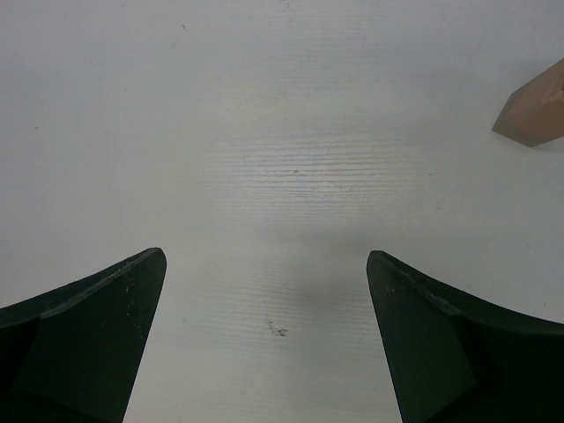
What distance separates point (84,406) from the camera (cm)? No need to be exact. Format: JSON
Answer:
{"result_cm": 9}
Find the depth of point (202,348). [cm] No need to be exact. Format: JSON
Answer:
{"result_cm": 29}
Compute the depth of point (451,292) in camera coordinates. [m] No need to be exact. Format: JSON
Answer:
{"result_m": 0.09}
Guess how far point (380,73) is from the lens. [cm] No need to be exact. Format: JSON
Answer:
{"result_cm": 26}
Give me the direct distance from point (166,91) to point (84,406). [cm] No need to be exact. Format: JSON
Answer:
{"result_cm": 26}
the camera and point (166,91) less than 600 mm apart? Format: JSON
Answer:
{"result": true}
